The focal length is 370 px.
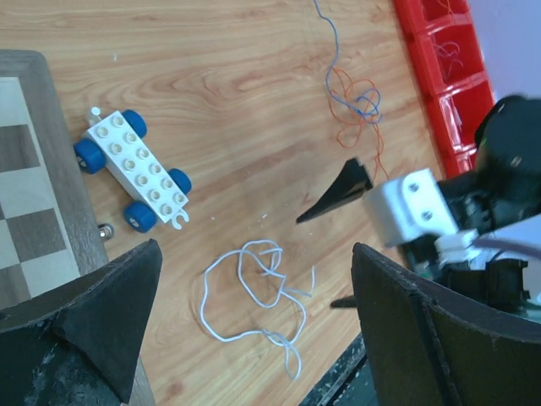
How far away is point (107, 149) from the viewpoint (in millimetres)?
281

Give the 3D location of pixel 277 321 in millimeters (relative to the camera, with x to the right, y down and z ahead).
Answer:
(8, 134, 411)

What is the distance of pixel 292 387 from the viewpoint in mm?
411

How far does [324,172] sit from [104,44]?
0.304m

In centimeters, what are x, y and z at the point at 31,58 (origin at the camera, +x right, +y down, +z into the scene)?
(-17.3, -10.4, 25.7)

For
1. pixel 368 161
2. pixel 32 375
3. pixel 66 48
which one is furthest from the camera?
pixel 368 161

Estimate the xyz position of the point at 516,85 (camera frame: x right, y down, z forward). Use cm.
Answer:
(50.9, -24.5, 77.2)

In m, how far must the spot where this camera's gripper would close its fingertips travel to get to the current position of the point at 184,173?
0.199

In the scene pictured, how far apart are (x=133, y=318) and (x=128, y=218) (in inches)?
7.95

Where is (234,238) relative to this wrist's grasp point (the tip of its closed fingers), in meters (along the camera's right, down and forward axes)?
(-0.032, 0.019, 0.238)

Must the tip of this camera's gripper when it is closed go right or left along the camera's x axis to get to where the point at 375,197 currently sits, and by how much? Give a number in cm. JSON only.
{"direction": "right", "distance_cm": 7.6}

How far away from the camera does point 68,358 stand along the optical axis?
7.5cm

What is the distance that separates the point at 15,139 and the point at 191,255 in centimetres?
17.3

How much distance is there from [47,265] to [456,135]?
0.728m

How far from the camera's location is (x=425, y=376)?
8.5 cm

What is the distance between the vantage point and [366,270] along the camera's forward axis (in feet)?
0.424

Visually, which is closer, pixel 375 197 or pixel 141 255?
pixel 141 255

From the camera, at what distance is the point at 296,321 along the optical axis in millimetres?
429

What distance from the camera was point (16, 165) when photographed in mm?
242

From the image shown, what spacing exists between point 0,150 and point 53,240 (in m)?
0.069

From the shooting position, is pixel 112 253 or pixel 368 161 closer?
pixel 112 253

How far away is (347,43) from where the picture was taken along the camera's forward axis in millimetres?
588

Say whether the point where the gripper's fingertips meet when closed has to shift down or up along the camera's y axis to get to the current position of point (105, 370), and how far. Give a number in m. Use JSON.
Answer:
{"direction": "down", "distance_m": 0.025}

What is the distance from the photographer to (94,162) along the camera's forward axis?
0.910 ft

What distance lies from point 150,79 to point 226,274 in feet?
0.676

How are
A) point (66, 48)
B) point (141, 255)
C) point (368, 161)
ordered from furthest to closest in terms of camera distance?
point (368, 161)
point (66, 48)
point (141, 255)

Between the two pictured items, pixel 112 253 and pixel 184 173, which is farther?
pixel 184 173
